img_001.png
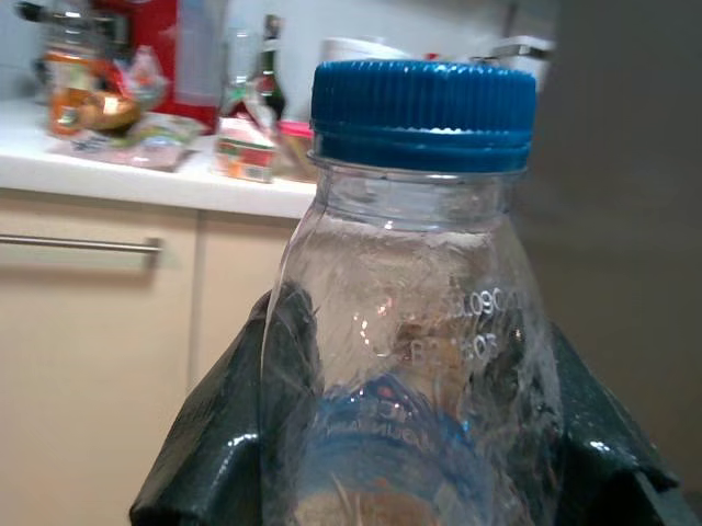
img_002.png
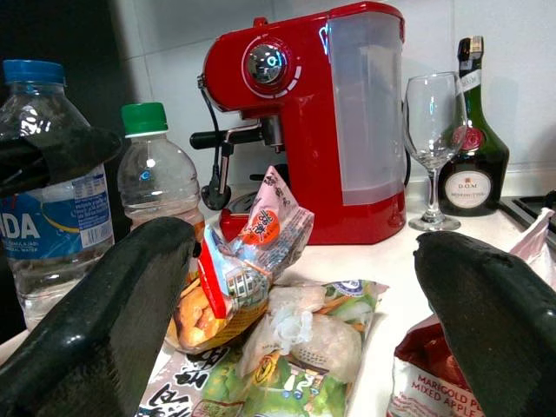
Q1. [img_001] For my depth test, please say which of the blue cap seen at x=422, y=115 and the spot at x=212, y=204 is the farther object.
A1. spot at x=212, y=204

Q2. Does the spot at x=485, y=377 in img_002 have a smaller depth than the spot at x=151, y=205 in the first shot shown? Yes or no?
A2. yes

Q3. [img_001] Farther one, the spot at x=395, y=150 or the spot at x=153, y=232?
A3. spot at x=153, y=232

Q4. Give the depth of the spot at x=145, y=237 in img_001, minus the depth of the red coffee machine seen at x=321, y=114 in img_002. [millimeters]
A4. 101

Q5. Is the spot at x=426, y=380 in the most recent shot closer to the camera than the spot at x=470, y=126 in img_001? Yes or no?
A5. no

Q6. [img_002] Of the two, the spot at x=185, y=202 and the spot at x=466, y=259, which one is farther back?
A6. spot at x=185, y=202

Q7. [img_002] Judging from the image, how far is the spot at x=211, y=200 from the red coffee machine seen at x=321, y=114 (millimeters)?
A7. 222

